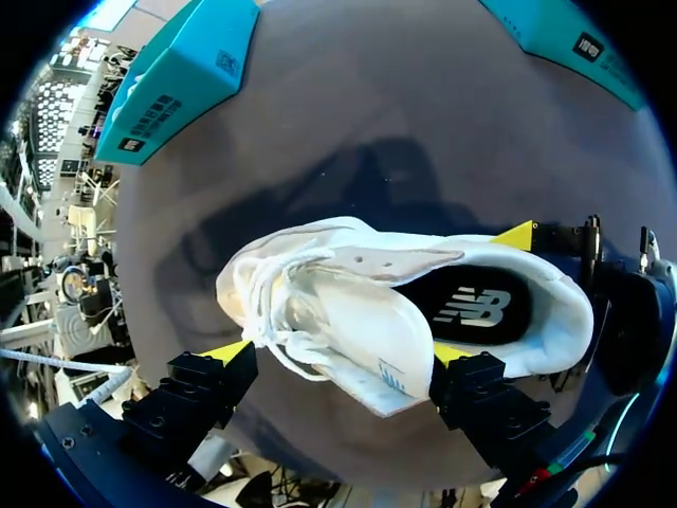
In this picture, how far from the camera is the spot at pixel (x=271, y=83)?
About 21.8 cm from the camera.

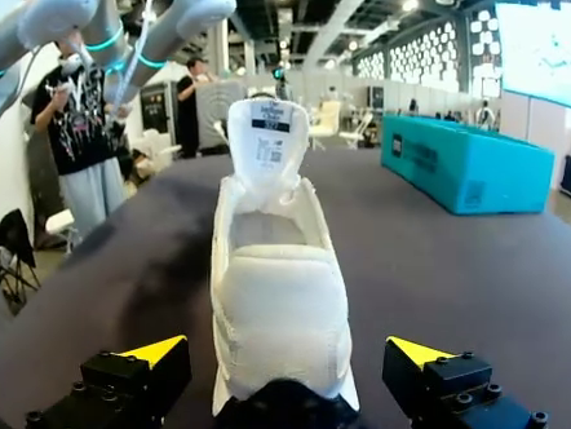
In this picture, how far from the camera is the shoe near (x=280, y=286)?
About 9.1 cm from the camera.

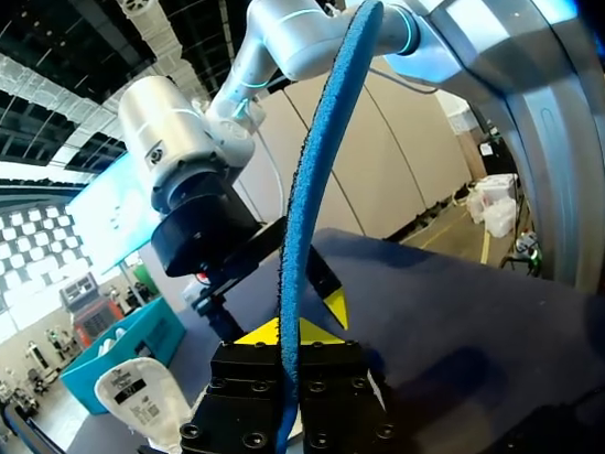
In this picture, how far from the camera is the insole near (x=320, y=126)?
About 6.3 cm from the camera.

